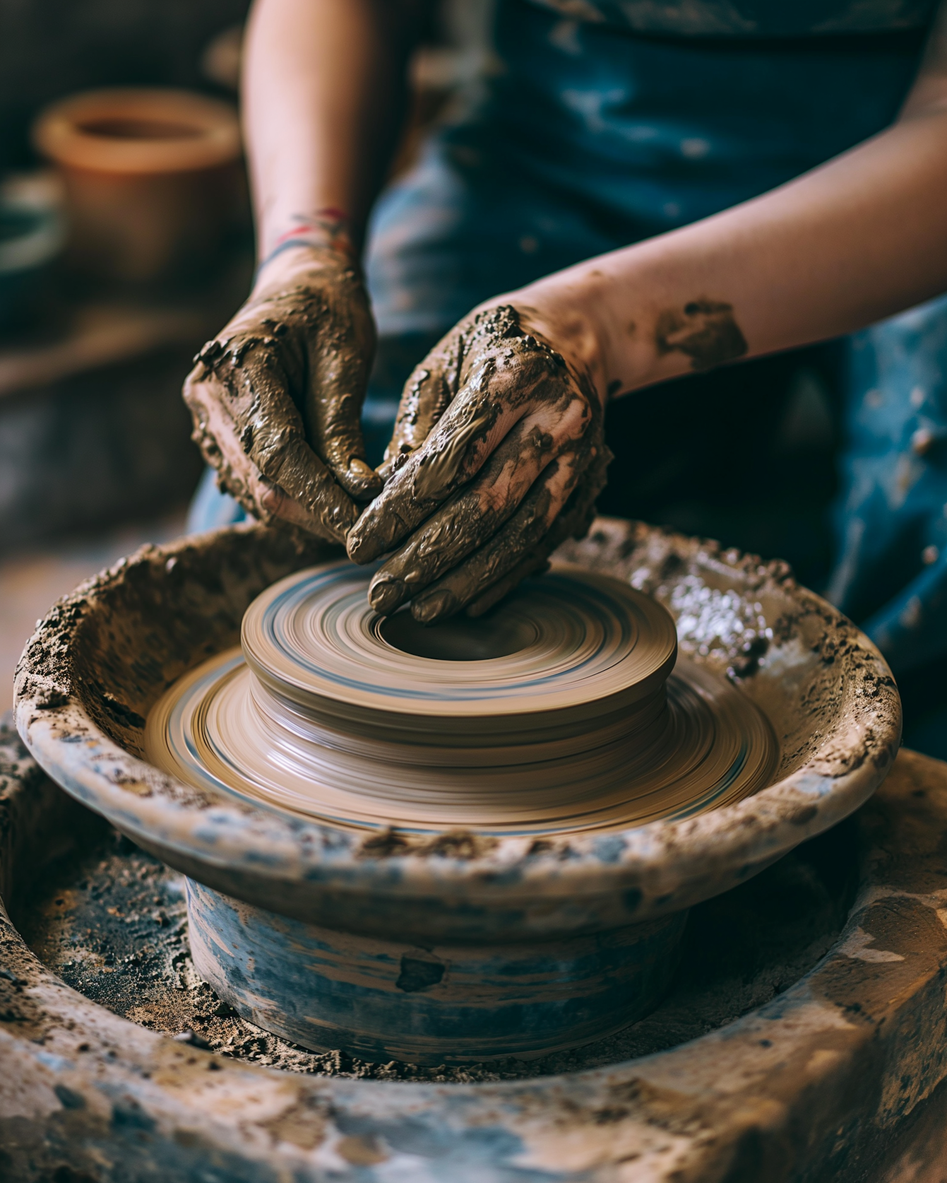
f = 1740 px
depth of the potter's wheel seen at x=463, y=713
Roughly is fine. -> Roughly 770 millimeters
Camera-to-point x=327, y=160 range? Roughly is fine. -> Roughly 1088 millimeters
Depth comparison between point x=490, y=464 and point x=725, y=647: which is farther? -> Point x=725, y=647
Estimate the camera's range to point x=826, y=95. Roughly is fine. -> Roughly 1088 millimeters
